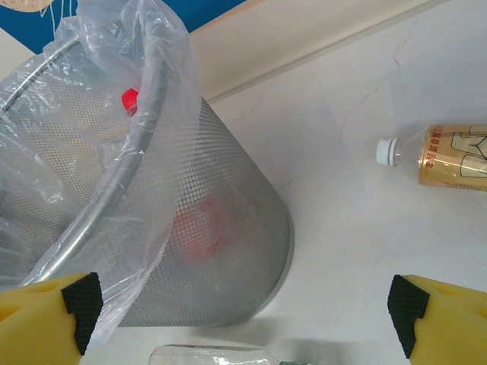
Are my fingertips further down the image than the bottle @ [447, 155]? Yep
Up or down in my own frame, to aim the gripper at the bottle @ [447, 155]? down
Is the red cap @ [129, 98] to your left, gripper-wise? Yep
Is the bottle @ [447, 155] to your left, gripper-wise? Nope
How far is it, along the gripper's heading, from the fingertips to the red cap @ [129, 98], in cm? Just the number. 24.2
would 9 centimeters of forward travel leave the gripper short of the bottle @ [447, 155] Yep
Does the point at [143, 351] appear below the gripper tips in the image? Yep
